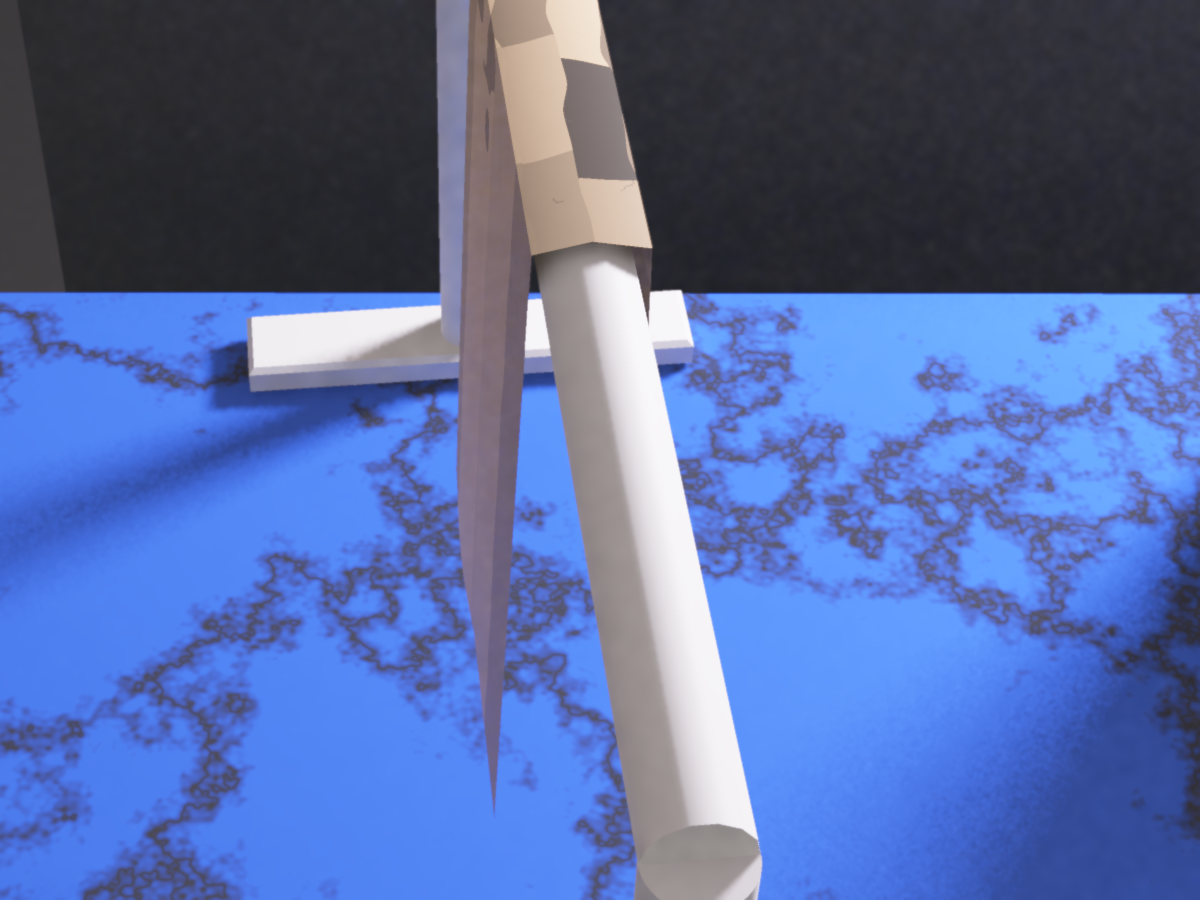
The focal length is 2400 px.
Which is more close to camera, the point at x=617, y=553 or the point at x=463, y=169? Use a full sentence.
The nearer to the camera, of the point at x=617, y=553 and the point at x=463, y=169, is the point at x=617, y=553.
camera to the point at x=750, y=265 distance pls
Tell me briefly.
The point at x=750, y=265 sits 44.0 inches from the camera.
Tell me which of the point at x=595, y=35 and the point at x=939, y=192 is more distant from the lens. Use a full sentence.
Given the point at x=595, y=35 and the point at x=939, y=192, the farther one from the lens is the point at x=939, y=192.
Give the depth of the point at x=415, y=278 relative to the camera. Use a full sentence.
In this image, the depth of the point at x=415, y=278 is roughly 43.9 inches.
